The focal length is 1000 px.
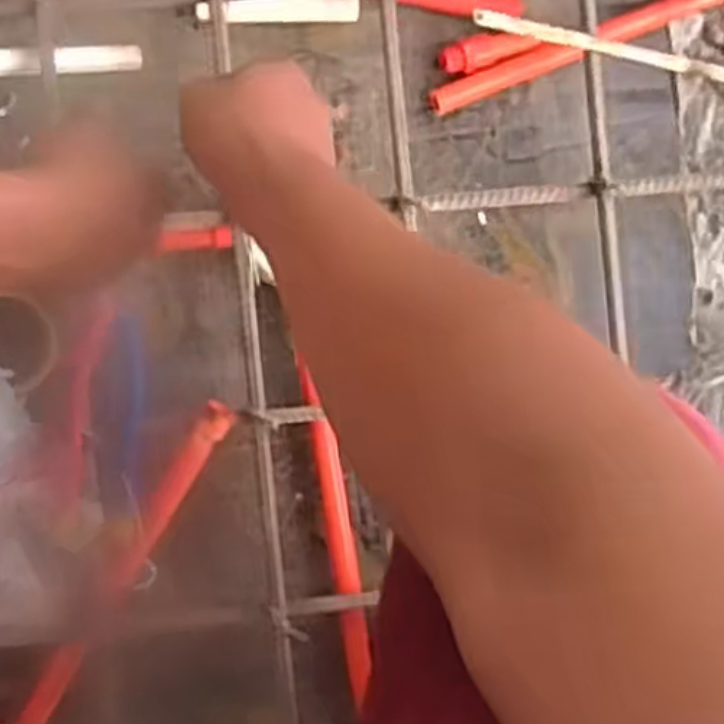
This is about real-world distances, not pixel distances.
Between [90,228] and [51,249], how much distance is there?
0.02m

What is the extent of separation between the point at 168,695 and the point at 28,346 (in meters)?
0.31

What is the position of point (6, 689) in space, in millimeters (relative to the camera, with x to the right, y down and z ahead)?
(-294, 271, 804)

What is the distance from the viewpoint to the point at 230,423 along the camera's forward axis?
30.11 inches

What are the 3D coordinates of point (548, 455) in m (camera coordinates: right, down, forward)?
(0.057, 0.029, 0.316)

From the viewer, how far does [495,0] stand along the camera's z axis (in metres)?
0.85

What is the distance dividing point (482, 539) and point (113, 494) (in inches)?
19.34

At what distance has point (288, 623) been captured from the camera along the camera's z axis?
771mm

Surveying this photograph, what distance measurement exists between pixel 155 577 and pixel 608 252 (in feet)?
1.48

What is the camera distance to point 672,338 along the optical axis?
918 millimetres

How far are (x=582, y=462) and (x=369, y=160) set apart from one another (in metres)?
0.61

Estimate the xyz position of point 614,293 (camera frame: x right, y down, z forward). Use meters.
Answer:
(0.201, -0.055, 0.826)

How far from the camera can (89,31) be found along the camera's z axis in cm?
82.2

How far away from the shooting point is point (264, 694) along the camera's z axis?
831mm

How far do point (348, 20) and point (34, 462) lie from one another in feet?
1.46

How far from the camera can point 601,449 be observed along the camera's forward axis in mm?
312

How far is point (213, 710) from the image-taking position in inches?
32.58

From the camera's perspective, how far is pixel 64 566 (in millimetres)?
780
